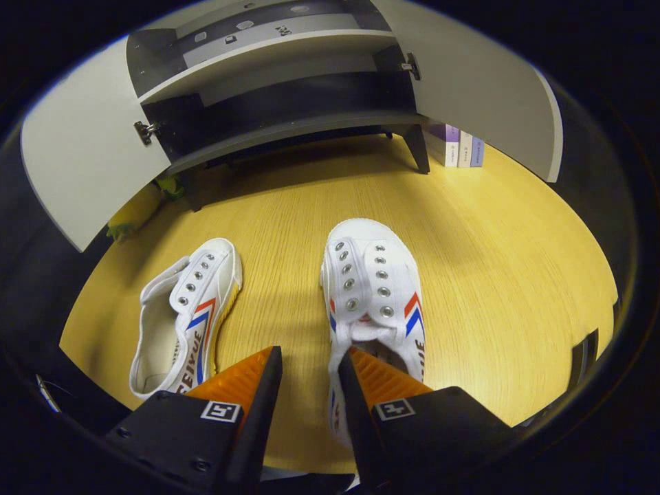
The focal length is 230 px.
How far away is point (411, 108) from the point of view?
0.277 m

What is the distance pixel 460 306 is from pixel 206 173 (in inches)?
28.55

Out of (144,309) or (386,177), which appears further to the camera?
(386,177)

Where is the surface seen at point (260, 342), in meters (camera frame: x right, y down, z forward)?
(-0.068, 0.111, 0.198)

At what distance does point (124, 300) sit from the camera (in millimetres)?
268

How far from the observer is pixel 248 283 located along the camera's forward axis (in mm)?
255

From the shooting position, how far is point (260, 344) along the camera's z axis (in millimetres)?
197

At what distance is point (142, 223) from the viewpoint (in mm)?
431

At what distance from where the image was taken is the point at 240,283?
9.40 inches

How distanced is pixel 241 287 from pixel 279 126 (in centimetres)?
28.3

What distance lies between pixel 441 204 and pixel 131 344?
54.2 cm

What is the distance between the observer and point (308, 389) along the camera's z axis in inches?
6.30

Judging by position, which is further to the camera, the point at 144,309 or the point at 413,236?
the point at 413,236

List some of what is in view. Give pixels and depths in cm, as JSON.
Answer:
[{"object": "wooden floor", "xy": [482, 261], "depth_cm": 22.5}]

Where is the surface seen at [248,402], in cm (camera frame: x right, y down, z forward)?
(-3.5, 8.2, 7.3)

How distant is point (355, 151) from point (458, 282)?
0.404 metres

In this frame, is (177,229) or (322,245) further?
(177,229)

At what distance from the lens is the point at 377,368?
0.365 feet
